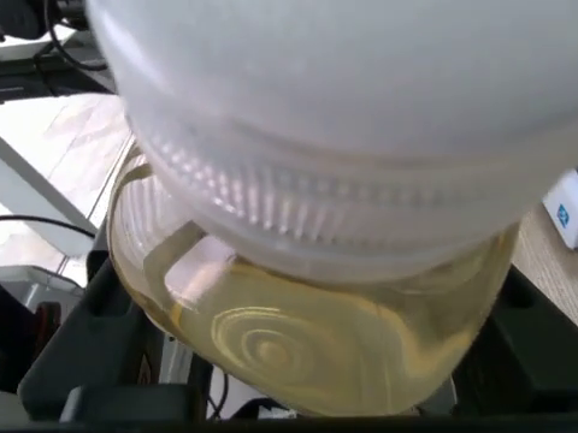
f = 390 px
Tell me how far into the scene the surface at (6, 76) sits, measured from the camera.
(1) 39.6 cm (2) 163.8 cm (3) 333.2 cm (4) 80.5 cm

1

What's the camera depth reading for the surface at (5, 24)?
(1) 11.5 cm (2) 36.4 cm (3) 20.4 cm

2

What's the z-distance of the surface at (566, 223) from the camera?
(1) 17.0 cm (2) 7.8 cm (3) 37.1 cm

3

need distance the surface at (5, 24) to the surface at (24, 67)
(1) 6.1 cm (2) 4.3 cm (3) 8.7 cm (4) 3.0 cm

2

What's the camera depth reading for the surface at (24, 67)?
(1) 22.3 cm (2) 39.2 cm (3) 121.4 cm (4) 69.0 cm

2

